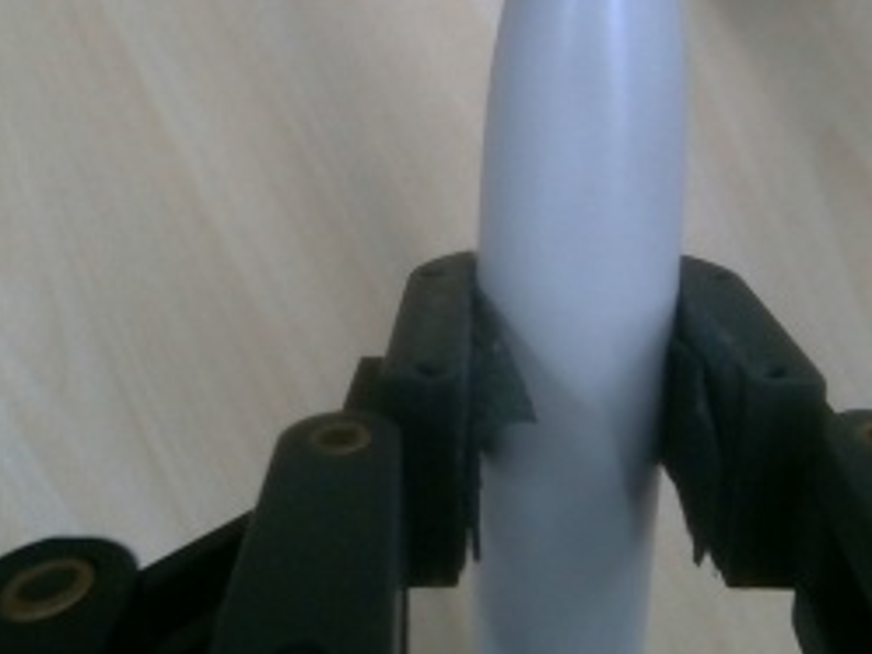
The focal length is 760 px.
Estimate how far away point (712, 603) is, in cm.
18.5
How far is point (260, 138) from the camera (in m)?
0.185
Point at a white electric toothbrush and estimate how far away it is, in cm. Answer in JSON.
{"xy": [579, 194], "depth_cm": 8.3}
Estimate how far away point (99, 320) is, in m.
0.177
